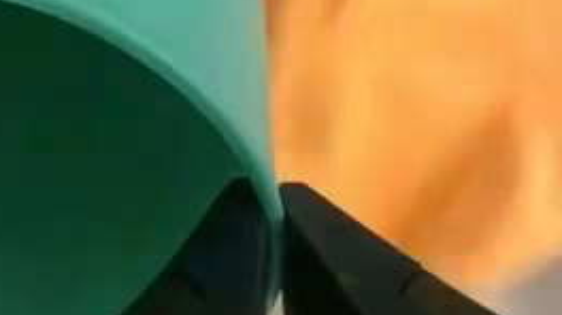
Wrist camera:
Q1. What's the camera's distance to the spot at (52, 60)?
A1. 16.1 cm.

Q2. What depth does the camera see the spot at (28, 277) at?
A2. 13.6 cm.

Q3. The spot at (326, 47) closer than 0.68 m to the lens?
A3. Yep.

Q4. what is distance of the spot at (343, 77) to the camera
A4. 34.0 cm.

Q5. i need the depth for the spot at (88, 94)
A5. 16.5 cm.

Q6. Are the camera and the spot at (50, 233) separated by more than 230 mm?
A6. Nope.

